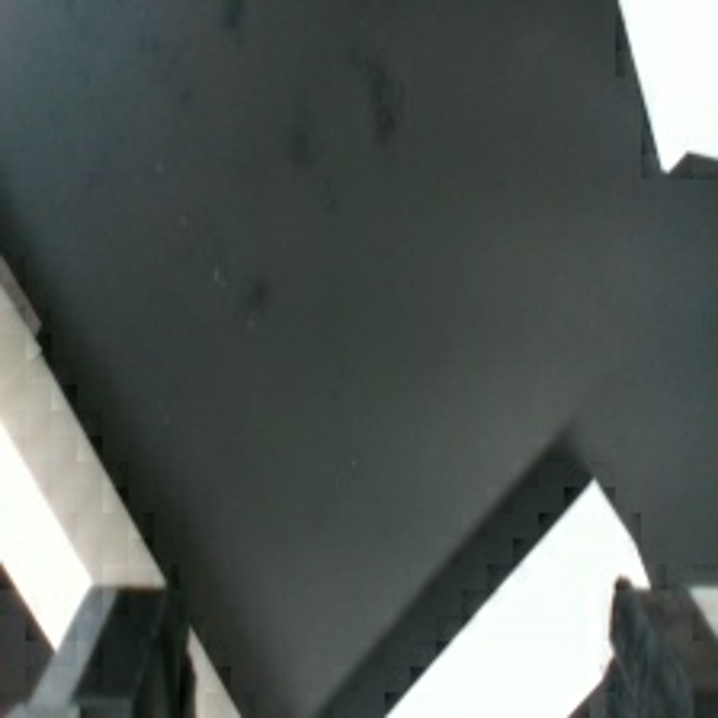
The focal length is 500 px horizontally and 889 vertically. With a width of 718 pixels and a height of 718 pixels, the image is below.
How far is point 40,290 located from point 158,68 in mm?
63

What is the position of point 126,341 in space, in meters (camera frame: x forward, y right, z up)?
(0.186, -0.087, 0.002)

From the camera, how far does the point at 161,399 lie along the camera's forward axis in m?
0.191

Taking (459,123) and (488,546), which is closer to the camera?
(459,123)

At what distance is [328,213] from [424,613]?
102 millimetres

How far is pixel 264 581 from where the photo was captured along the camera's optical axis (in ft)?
0.673

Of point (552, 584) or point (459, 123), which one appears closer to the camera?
point (459, 123)

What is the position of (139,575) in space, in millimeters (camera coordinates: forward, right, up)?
(193, -85, -47)

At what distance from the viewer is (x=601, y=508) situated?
0.201m

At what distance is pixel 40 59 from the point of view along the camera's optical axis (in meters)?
0.169

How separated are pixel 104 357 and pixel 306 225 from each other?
79mm

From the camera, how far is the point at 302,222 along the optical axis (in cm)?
18.2

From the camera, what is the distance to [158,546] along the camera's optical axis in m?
0.200

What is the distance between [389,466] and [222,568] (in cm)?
7.1

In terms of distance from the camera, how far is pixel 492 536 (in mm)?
207

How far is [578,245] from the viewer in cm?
18.8

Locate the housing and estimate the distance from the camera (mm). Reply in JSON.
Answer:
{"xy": [482, 626], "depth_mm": 213}
